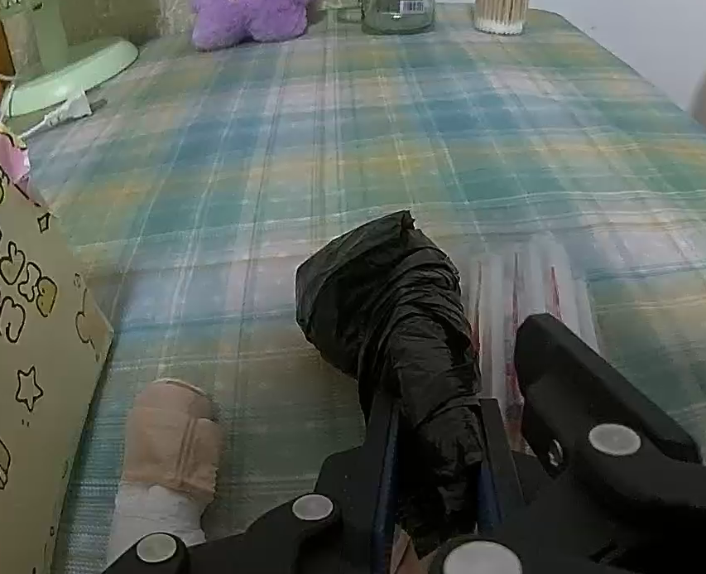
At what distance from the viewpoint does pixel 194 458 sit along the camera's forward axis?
0.445 ft

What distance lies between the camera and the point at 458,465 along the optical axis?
8.7cm

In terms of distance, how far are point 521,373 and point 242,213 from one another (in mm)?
179

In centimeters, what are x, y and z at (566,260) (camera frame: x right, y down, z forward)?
(9.0, -1.1, 20.3)

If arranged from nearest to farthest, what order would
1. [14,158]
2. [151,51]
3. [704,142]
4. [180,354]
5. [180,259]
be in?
1. [14,158]
2. [180,354]
3. [180,259]
4. [704,142]
5. [151,51]

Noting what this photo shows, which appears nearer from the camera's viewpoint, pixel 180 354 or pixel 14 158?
pixel 14 158

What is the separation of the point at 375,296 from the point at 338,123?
0.675 ft

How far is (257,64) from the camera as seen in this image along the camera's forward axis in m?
0.418

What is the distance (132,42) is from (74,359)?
485 millimetres

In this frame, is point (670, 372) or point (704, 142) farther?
point (704, 142)

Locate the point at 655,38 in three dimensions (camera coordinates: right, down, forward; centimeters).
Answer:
(40.7, -34.9, 55.3)

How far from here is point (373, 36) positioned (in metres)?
0.453

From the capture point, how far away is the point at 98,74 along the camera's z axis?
17.58 inches

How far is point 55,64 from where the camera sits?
0.447 meters

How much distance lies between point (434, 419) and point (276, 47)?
444 mm

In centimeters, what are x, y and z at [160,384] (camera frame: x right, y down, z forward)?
(-6.3, 3.1, 15.6)

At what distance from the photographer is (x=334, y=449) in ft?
0.499

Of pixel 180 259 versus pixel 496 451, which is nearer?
pixel 496 451

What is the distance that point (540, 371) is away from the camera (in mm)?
92

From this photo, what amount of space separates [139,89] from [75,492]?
0.370 m

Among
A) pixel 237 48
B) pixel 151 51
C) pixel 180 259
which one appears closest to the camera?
pixel 180 259

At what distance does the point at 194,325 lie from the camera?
7.68 inches

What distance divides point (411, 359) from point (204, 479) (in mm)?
72
